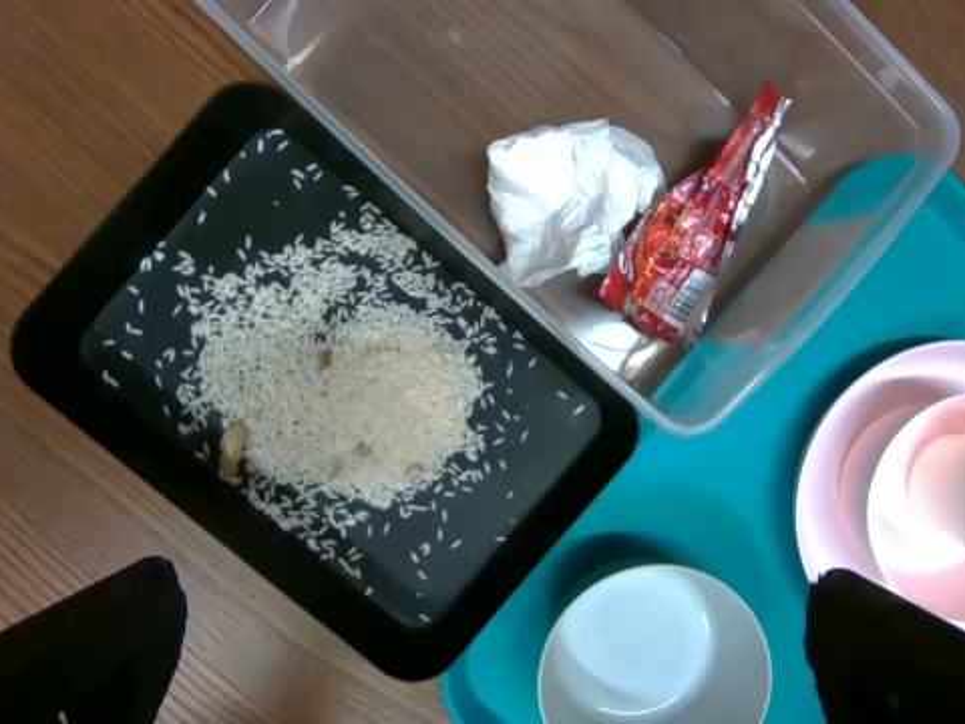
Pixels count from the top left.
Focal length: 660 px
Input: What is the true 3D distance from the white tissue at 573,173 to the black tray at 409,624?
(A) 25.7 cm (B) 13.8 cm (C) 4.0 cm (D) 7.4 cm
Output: (A)
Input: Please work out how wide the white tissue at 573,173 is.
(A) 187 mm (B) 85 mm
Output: (B)
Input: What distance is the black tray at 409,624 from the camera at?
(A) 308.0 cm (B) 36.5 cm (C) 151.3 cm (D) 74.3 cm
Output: (B)
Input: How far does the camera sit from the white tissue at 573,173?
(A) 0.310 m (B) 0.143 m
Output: (A)
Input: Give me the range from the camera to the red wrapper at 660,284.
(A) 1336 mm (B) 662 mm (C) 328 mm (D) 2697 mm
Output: (C)
